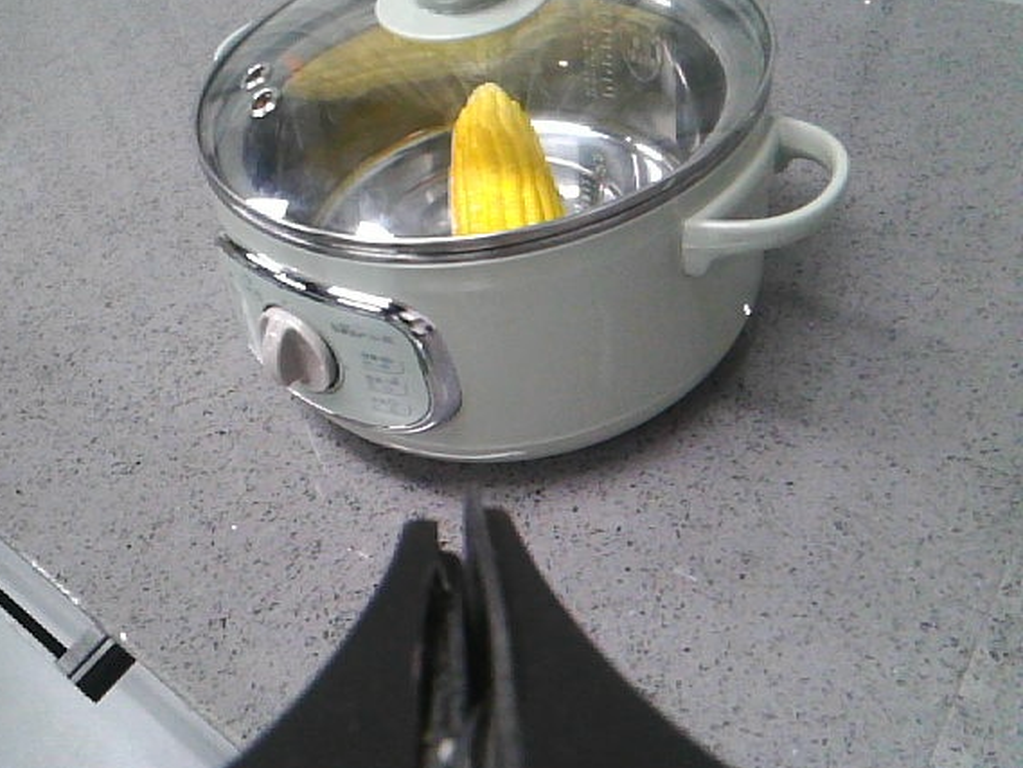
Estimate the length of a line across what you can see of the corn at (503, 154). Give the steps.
Actual size ≈ 4.2 cm
Edges: (452, 165), (540, 147)
Size in pixels = √((540 − 452)² + (165 − 147)²) = 90 px
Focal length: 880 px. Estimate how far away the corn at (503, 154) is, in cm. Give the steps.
Depth = focal length × actual size ÷ size in pixels = 880 × 4.2 ÷ 90 = 41.1 cm
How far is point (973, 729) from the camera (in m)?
0.30
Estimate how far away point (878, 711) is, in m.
0.31
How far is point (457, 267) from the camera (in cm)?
29.9
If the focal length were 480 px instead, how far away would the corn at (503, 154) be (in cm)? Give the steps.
Depth = focal length × actual size ÷ size in pixels = 480 × 4.2 ÷ 90 = 22.4 cm
